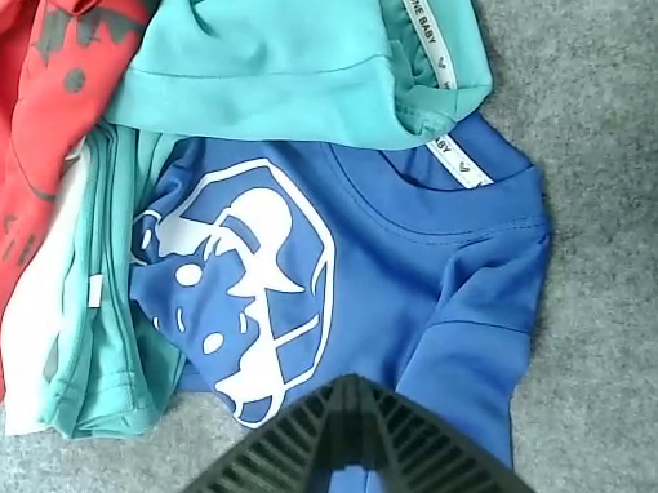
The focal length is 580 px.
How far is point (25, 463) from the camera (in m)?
0.323
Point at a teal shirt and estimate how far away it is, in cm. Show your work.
Location: (360, 65)
Opposite edges: (130, 65), (487, 65)
Span in pixels = 487 - 130 = 357 px
True span ≈ 15.0 cm
Depth = focal length * true span / span in pixels = 580 * 15.0 / 357 = 24.4 cm
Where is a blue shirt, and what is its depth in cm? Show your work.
Location: (299, 265)
Opposite edges: (133, 237), (538, 296)
Span in pixels = sqrt((538 - 133)^2 + (296 - 237)^2) = 409 px
True span ≈ 18.5 cm
Depth = focal length * true span / span in pixels = 580 * 18.5 / 409 = 26.2 cm
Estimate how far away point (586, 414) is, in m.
0.252
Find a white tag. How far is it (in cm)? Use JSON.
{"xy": [431, 45], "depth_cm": 26.0}
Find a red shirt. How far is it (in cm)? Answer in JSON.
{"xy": [62, 40], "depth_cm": 24.6}
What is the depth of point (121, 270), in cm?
26.1
